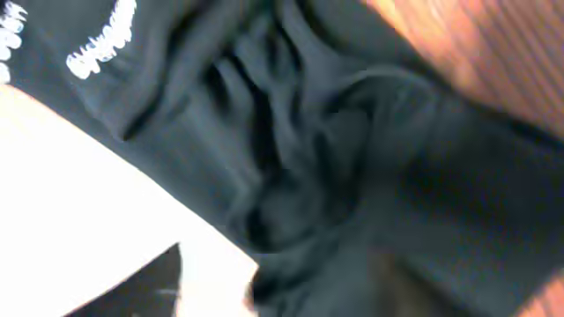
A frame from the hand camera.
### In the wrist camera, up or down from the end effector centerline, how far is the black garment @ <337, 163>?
0.5 centimetres up

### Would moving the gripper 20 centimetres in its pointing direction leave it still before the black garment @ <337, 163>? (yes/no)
no

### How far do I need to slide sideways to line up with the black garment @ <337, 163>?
3.1 centimetres to the right

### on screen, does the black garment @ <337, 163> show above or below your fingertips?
above

